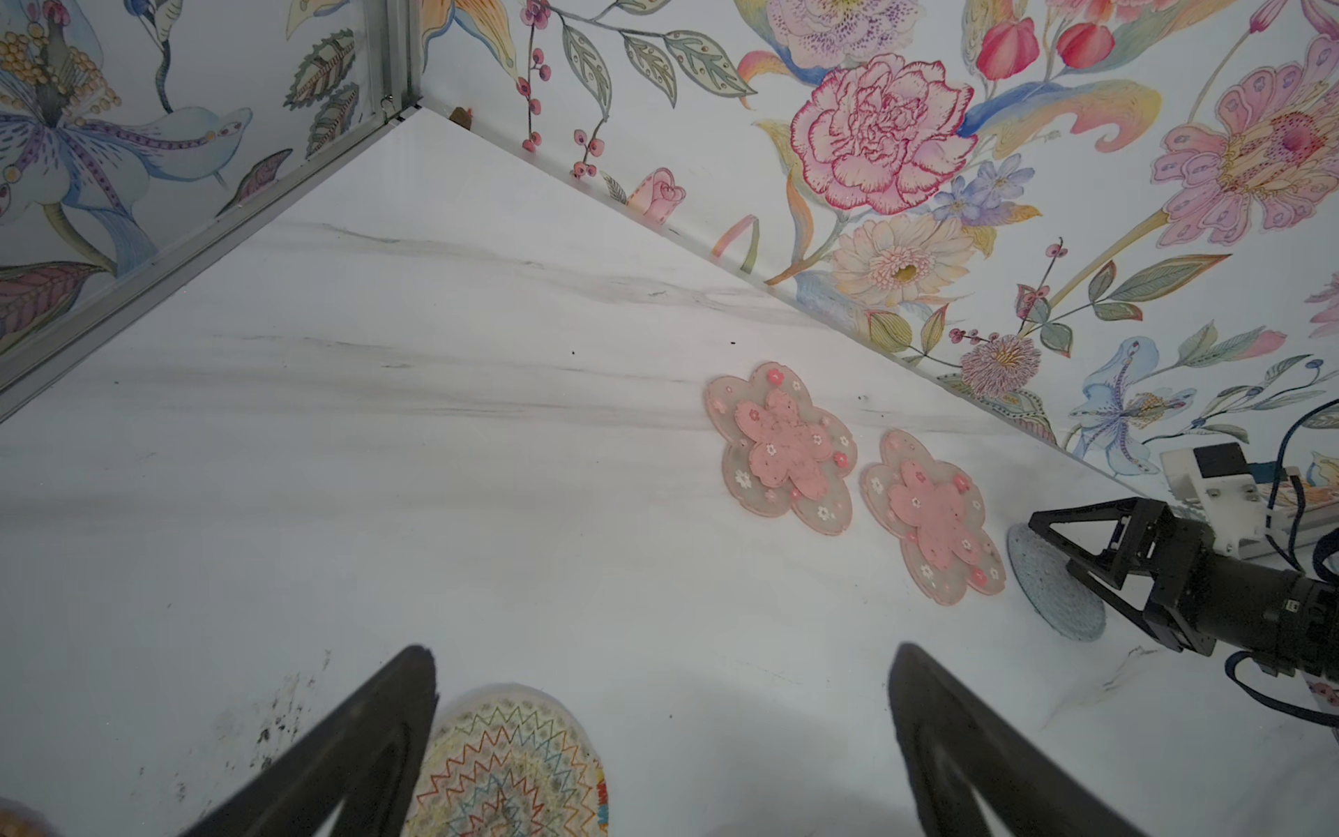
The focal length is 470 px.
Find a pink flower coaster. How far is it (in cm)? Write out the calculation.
Position in the image: (788, 463)
Opposite edges: (764, 363), (806, 523)
Size in the image = √((806 − 764)² + (523 − 363)²) = 165 px
Physical size ≈ 14.2 cm
Depth = focal length × physical size ÷ size in the image = 470 × 14.2 ÷ 165 = 40.4 cm
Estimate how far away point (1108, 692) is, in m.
0.40
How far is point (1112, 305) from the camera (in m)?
0.50
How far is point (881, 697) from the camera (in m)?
0.32
